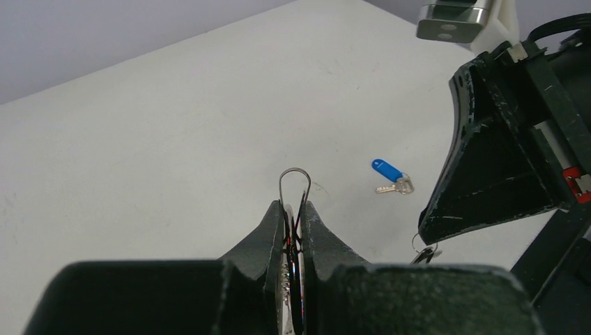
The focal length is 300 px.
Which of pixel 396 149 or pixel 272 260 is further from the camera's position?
pixel 396 149

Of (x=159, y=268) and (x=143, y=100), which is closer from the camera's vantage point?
(x=159, y=268)

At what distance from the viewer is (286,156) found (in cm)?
44.7

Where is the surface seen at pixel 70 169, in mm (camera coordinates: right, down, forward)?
(-328, -1, 428)

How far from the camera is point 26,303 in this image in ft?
1.040

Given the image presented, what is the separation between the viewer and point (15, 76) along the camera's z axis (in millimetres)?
508

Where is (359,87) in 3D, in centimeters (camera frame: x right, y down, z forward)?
(11.1, -15.0, 55.1)

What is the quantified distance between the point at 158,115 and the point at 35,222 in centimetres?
22.3

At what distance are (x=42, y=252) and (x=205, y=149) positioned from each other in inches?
9.09

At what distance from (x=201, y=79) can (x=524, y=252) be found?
1.858 ft

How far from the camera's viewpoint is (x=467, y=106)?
0.619ft

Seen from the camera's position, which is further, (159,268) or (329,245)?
(329,245)

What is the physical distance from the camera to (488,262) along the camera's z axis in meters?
0.351

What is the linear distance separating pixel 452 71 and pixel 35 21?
73.0 cm

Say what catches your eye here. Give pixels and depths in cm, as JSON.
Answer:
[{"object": "blue key", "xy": [387, 170], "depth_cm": 43.0}]

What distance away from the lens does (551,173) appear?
168 mm

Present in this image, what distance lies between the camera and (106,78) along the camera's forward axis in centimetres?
56.4

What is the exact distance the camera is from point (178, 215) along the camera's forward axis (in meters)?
0.385
